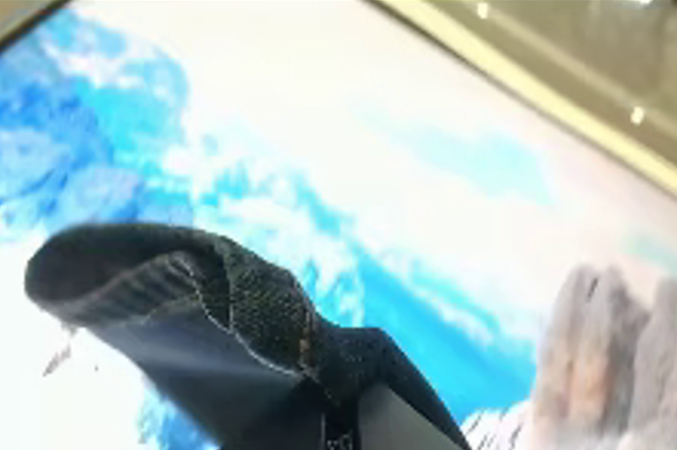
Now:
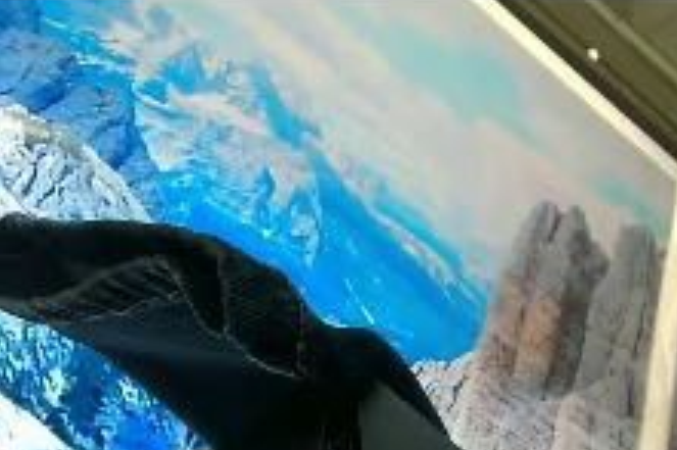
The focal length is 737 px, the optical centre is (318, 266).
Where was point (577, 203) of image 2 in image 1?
[612, 263]
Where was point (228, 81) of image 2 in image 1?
[272, 188]
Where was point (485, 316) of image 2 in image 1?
[534, 370]
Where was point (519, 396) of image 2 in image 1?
[575, 439]
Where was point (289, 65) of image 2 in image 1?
[324, 168]
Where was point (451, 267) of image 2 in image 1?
[491, 330]
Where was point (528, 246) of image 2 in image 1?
[565, 303]
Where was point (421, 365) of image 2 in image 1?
[477, 417]
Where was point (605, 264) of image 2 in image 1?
[645, 315]
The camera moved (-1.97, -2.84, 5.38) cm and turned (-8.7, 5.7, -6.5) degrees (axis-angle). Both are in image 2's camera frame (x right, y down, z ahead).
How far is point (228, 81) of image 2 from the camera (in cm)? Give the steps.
Same point in image 1: (272, 188)
Lens distortion: small
Without the rotation = (272, 188) rotated by (8.7, -5.7, 6.5) degrees = (211, 61)
Disparity in y = 61 − 81 = -20 px
Pixels from centre = 61 − 266 = -205 px
Depth = (focal length × move down − pixels from centre × move ahead) / disparity = (737 × (-2.84) − (-205) × 5.38) / (-20) = (-2093.08 − (-1102.9)) / (-20) = -990.18 / (-20) = 49.5 cm
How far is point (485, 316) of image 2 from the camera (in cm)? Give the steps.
Same point in image 1: (534, 370)
Lens distortion: small
Without the rotation = (534, 370) rotated by (8.7, -5.7, 6.5) degrees = (448, 275)
Disparity in y = 275 − 316 = -41 px
Pixels from centre = 275 − 266 = 9 px
Depth = (focal length × move down − pixels from centre × move ahead) / disparity = (737 × (-2.84) − 9 × 5.38) / (-41) = (-2093.08 − 48.42) / (-41) = -2141.5 / (-41) = 52.2 cm
